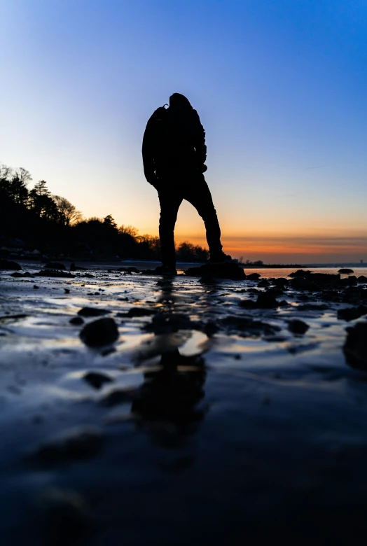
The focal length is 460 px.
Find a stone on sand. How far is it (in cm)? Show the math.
Position in the image: (99, 332)
Edges: (80, 338), (117, 327)
Size in the image = √((117 − 80)² + (338 − 327)²) = 39 px
Actual size ≈ 11.4 cm
Distance from the camera = focal length × actual size ÷ size in the image = 460 × 11.4 ÷ 39 = 134.5 cm
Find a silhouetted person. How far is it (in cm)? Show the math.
Position in the image: (178, 174)
Edges: (170, 97), (176, 272)
Size in the image = √((176 − 170)² + (272 − 97)²) = 175 px
Actual size ≈ 164.4 cm
Distance from the camera = focal length × actual size ÷ size in the image = 460 × 164.4 ÷ 175 = 432.1 cm
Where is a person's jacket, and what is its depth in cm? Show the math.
Position in the image: (173, 143)
Edges: (148, 181), (195, 110)
Size in the image = √((195 − 148)² + (181 − 110)²) = 85 px
Actual size ≈ 79.4 cm
Distance from the camera = focal length × actual size ÷ size in the image = 460 × 79.4 ÷ 85 = 429.7 cm
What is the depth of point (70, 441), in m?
0.959
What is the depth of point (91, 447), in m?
0.951
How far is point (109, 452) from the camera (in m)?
0.943
